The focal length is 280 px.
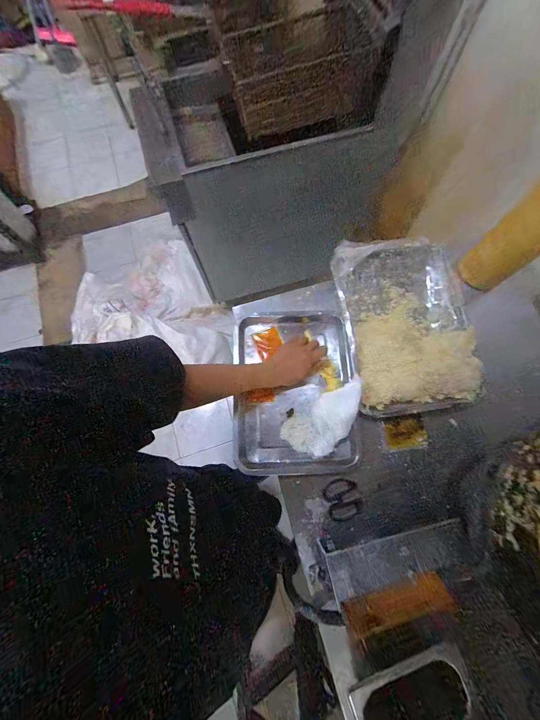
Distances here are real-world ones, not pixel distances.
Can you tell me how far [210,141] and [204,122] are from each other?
5.5 centimetres

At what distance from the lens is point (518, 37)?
2.407ft

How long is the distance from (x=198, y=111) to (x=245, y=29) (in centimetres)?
27.0

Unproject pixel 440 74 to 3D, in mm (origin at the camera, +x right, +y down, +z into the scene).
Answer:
(516, -866, 852)

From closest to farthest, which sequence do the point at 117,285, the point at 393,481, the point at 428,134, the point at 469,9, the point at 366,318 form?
the point at 393,481
the point at 366,318
the point at 469,9
the point at 428,134
the point at 117,285

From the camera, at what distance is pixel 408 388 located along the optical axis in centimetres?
57.6

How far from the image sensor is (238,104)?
30.83 inches

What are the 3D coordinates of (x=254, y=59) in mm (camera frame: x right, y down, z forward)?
(-37, -720, 672)

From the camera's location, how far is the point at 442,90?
2.900ft

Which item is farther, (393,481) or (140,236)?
(140,236)

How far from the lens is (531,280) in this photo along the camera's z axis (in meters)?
0.751

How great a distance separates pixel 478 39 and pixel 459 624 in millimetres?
1345

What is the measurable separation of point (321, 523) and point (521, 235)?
0.756 meters

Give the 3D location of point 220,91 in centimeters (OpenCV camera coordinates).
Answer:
(-13.4, -73.0, 76.2)

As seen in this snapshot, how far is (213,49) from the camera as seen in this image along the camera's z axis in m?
0.630

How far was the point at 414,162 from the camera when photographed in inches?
42.11

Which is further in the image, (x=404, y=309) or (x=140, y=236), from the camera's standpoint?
(x=140, y=236)

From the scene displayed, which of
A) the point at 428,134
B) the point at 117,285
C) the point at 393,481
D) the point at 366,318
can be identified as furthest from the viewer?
the point at 117,285

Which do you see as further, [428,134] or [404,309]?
[428,134]

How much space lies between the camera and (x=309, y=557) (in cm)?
52.3

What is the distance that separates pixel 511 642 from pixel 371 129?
4.196ft

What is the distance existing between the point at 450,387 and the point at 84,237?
2.138 metres

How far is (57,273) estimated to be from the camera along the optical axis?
1988 mm
